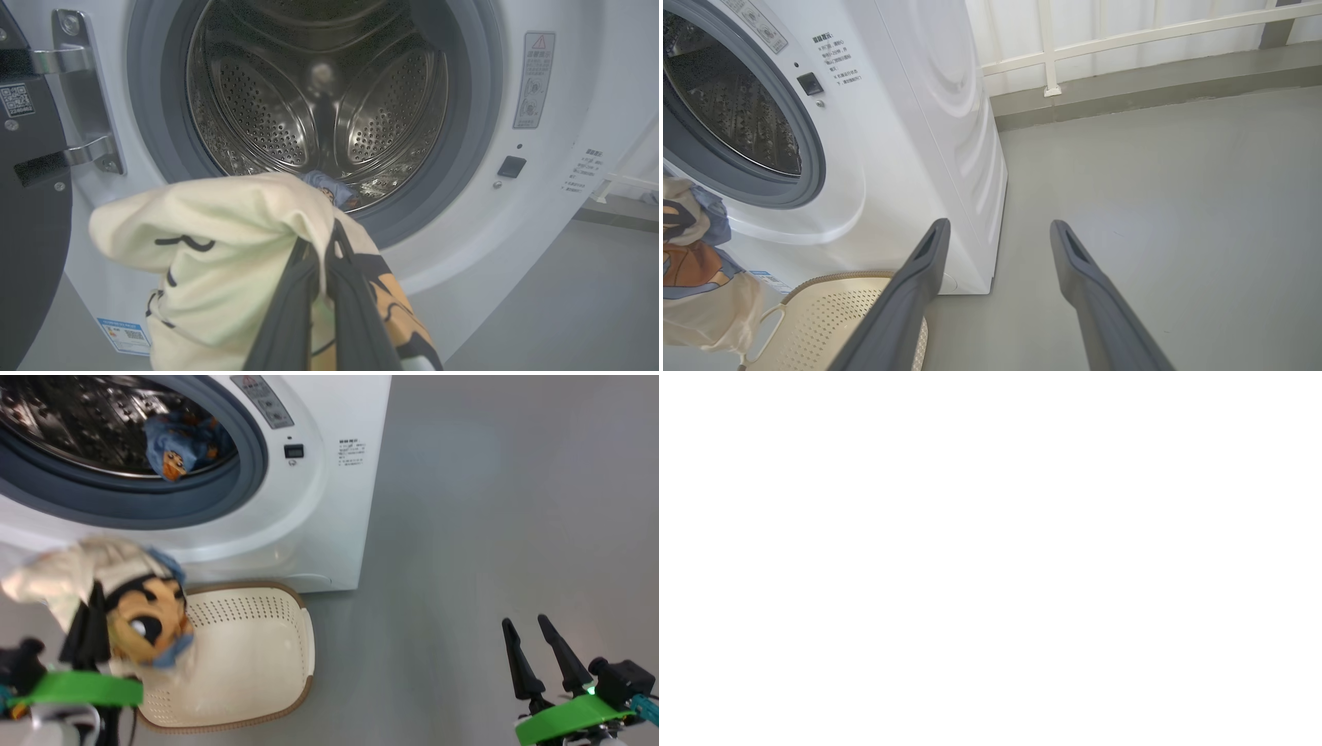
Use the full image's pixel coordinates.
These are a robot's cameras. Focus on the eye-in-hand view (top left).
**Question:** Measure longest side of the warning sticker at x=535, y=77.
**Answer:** 8.3 cm

